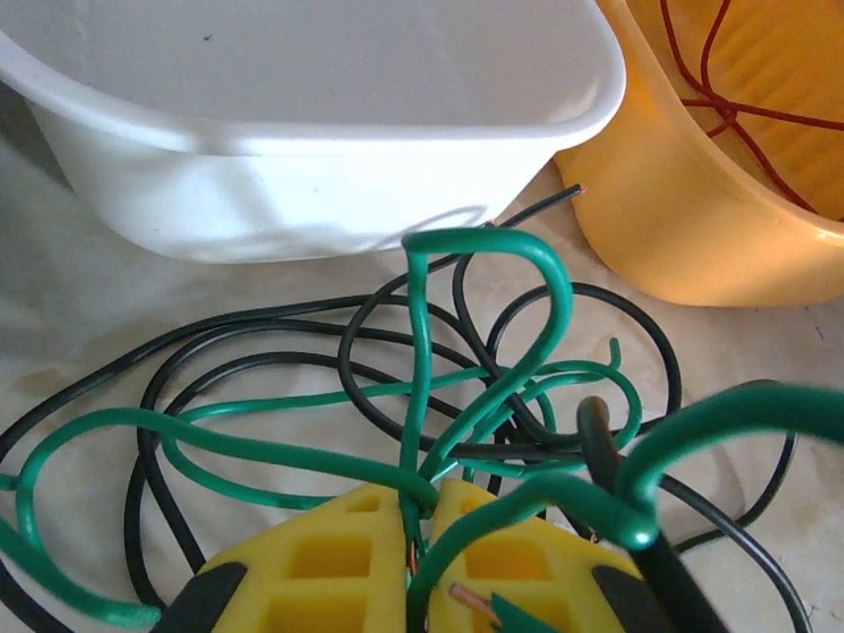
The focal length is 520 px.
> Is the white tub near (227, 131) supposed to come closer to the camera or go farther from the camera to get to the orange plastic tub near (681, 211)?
Farther.
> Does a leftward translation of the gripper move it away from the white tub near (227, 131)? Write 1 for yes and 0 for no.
0
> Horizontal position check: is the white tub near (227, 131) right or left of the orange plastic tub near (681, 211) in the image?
Left.
